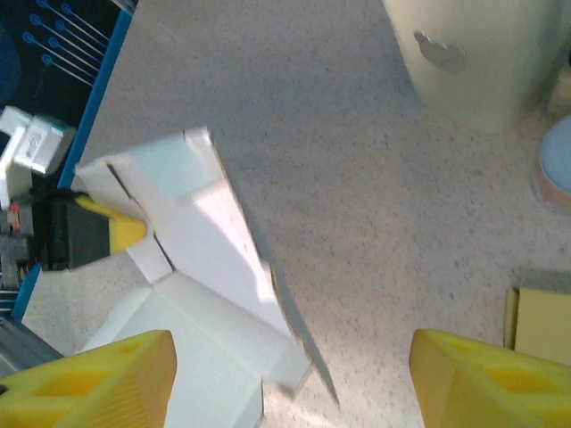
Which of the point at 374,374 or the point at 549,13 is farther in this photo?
the point at 374,374

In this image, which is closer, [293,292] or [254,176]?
[293,292]

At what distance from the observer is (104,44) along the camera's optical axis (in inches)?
30.01

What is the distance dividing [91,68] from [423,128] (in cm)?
71.4

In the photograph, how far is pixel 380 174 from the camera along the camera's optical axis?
1.330 ft

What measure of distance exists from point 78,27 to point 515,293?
876 millimetres

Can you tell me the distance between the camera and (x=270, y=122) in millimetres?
497

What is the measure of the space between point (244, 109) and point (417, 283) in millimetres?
346

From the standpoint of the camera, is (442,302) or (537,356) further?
(442,302)

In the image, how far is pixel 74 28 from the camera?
70.5 centimetres

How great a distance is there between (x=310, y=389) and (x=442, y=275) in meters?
0.190

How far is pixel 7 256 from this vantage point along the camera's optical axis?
0.843 ft

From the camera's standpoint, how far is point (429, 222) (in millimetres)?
369

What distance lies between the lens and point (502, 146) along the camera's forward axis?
1.156ft

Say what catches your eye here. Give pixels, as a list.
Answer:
- box (205, 232)

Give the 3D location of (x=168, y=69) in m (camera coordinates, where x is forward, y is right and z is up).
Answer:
(0.635, -0.217, 0.272)

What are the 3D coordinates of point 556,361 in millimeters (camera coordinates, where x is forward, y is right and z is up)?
(271, 211, -113)

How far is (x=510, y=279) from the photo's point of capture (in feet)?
1.063
